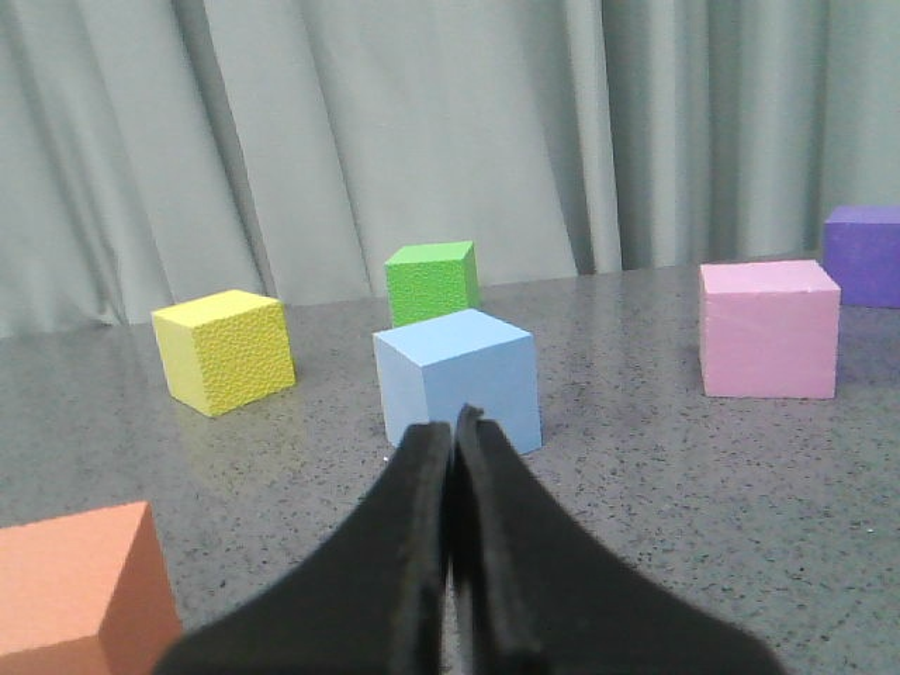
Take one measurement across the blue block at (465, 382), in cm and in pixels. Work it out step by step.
Actual size ≈ 7.9 cm
Endpoints: (381, 388), (535, 378)
Size in pixels = √((535 - 381)² + (388 - 378)²) = 154 px
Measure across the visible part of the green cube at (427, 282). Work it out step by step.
Actual size ≈ 6.7 cm
Endpoints: (389, 287), (475, 276)
Size in pixels = √((475 - 389)² + (287 - 276)²) = 87 px
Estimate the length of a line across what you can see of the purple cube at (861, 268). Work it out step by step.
Actual size ≈ 7.3 cm
Endpoints: (861, 206), (861, 304)
Size in pixels = 304 - 206 = 98 px
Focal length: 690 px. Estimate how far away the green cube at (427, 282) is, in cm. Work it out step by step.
Depth = focal length · actual size / size in pixels = 690 · 6.7 / 87 = 53.1 cm
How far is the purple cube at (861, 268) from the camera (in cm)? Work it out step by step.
Depth = focal length · actual size / size in pixels = 690 · 7.3 / 98 = 51.4 cm
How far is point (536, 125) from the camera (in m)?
0.624
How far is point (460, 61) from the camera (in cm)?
61.2
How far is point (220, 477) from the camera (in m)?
0.353
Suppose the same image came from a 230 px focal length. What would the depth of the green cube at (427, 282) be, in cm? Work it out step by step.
Depth = focal length · actual size / size in pixels = 230 · 6.7 / 87 = 17.7 cm
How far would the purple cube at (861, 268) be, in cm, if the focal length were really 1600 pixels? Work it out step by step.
Depth = focal length · actual size / size in pixels = 1600 · 7.3 / 98 = 119.2 cm
